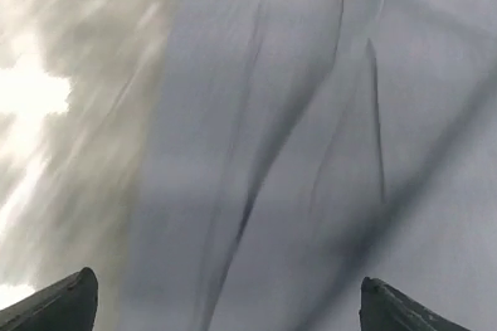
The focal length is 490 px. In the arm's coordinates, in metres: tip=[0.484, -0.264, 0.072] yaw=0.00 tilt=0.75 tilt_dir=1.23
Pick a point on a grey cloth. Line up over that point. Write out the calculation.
Grey cloth: at (405, 103)
Spot straight below the gripper: (194, 249)
Error right in the picture ≈ 0.090 m
Error up in the picture ≈ 0.059 m
Picture right, in the arm's axes = (cos(yaw), sin(yaw)) = (cos(0.00), sin(0.00)) = (1.000, 0.000)
Picture up, in the arm's axes = (-sin(yaw), cos(yaw)) = (0.000, 1.000)
Move = error right × picture right + error up × picture up = 0.090 × (1.000, 0.000) + 0.059 × (0.000, 1.000) = (0.090, 0.059) m
Goal = tip + move = (0.484, -0.264) + (0.090, 0.059) = (0.574, -0.205) m
Distance to move = √(0.090² + 0.059²) = 0.108 m
Lined up already (within 0.02 m)? 0.108 ≥ 0.02, so no
